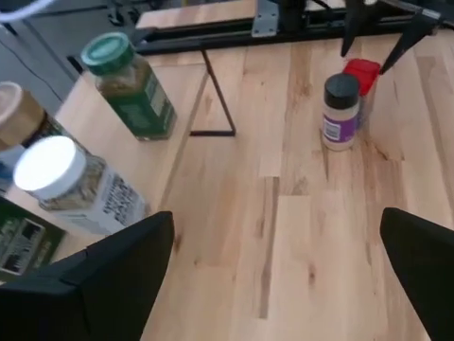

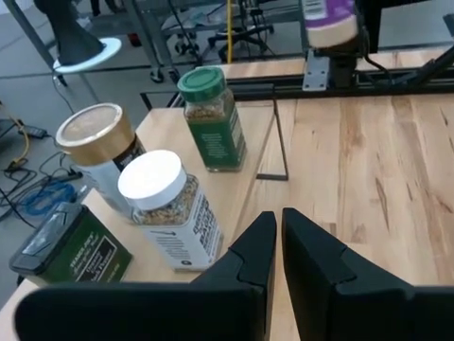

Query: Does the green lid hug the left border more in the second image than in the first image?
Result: no
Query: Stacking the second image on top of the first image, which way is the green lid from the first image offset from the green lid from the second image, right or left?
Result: left
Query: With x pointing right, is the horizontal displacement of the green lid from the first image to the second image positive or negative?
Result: positive
